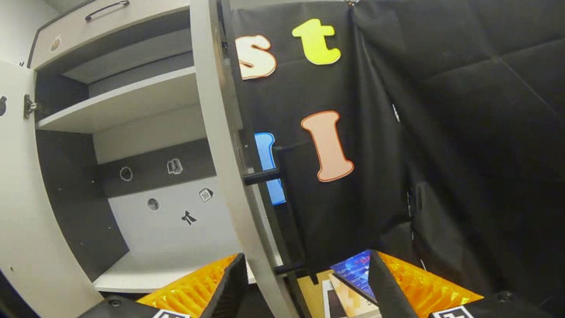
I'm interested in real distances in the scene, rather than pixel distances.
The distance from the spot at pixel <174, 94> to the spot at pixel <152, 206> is 14 inches.
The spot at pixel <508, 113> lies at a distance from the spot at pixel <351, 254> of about 37 inches.
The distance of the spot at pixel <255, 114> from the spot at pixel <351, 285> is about 30 inches.
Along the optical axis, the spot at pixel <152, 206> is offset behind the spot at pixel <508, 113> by 8 inches.
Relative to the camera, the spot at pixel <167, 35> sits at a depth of 17 inches.
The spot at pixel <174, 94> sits 18 inches from the camera.
